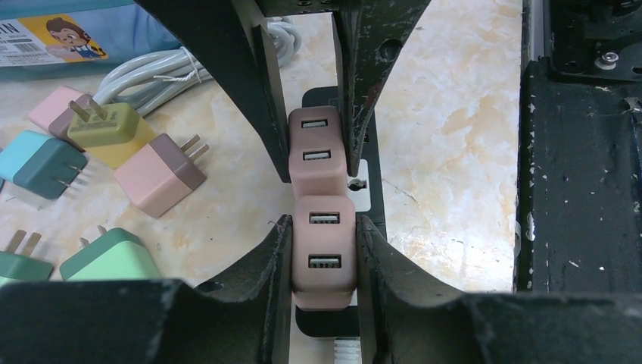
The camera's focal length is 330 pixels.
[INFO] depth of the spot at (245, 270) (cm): 8.7
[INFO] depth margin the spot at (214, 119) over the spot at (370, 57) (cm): 16.2
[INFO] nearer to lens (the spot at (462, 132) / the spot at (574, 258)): spot at (574, 258)
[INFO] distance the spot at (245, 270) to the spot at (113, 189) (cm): 21.2
